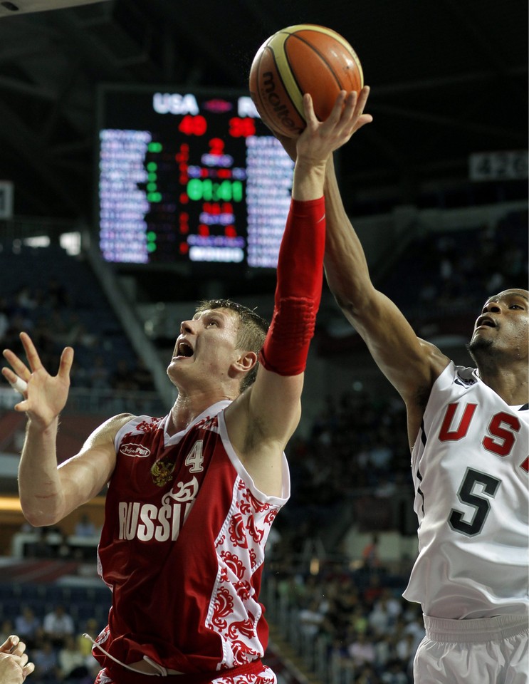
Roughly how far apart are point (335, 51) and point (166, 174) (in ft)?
40.4

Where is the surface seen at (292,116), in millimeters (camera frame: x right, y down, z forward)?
(79, -645, 2893)

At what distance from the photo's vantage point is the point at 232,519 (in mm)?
2799

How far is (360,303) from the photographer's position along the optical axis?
131 inches

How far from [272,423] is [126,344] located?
1656 cm

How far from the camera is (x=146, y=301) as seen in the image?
952 inches

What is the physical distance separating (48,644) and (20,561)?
116 inches

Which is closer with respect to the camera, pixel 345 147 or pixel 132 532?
pixel 132 532

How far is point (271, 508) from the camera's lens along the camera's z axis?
286cm

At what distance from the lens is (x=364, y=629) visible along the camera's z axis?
12.4 metres

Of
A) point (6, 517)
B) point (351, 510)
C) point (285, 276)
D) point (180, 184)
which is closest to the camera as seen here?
point (285, 276)

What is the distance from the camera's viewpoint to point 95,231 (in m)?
15.2

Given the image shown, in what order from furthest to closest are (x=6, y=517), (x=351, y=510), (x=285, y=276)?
(x=6, y=517), (x=351, y=510), (x=285, y=276)

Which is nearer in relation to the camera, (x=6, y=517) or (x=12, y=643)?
(x=12, y=643)

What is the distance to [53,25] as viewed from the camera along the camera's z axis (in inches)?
773

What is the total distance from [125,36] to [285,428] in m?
18.3

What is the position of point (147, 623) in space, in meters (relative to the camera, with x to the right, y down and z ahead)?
(-0.32, 0.76, 2.74)

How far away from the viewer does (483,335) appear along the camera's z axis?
361 centimetres

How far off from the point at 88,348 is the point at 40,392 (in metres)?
15.7

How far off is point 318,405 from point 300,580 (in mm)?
9326

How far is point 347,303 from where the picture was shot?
132 inches

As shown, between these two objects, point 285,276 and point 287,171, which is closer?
point 285,276

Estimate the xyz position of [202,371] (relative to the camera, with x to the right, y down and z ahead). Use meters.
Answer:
(-0.19, 0.09, 3.09)
